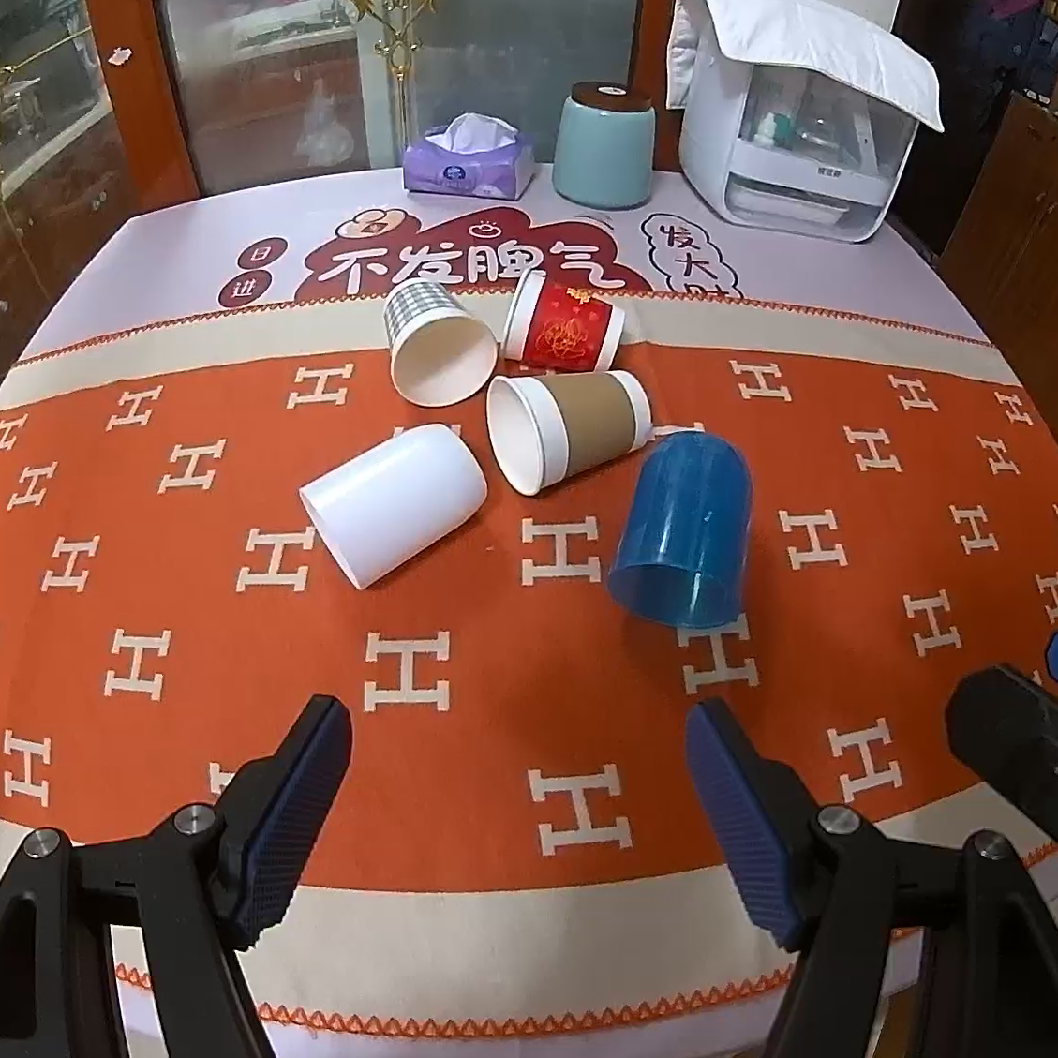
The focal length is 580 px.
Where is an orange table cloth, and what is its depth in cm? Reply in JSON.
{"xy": [161, 707], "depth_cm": 28.3}
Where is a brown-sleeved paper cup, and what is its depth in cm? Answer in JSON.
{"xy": [569, 428], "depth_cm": 32.1}
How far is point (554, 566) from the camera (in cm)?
34.0
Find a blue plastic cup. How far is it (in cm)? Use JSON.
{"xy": [683, 543], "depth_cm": 28.3}
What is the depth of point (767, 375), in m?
0.435
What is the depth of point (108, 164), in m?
1.248
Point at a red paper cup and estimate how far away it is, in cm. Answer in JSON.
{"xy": [561, 335], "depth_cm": 37.9}
